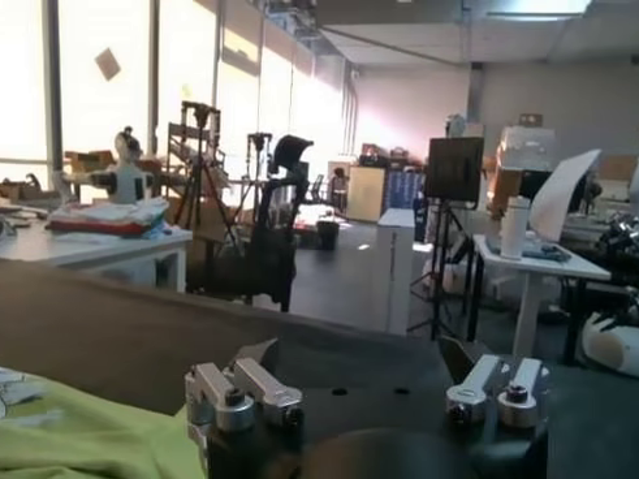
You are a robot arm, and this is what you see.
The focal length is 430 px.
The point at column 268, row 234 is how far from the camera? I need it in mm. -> 2165
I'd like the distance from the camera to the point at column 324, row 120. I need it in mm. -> 7748
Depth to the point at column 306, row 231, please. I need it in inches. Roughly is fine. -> 219
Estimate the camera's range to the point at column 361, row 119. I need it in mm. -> 7649
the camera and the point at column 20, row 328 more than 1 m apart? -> no
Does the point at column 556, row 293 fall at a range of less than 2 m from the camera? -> no
